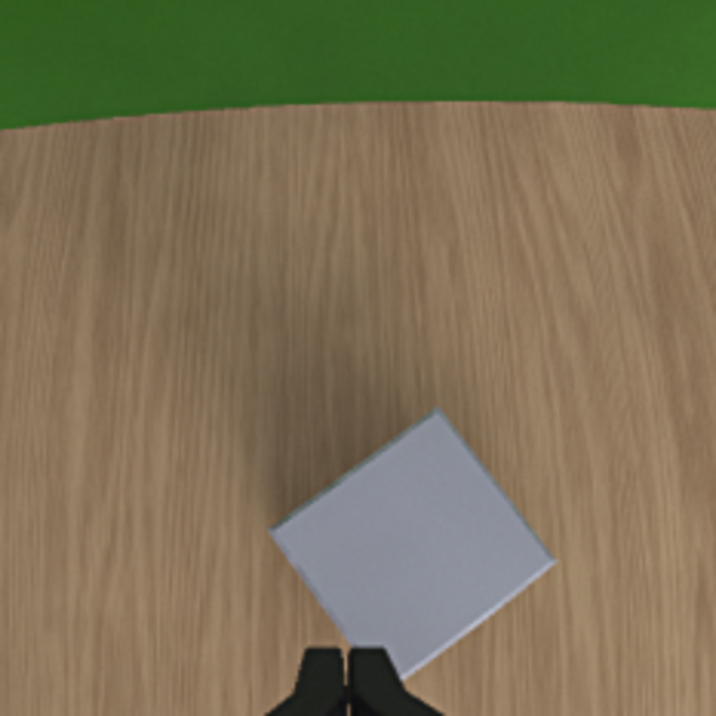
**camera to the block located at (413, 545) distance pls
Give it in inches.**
7.1 in

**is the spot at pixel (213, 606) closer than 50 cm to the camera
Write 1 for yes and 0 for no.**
1

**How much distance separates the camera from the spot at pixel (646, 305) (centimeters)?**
24.5 cm

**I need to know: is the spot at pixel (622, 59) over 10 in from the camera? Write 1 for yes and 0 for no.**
1

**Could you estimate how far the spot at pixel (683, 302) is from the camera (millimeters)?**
245 mm

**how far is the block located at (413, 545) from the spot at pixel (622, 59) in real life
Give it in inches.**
29.5 in

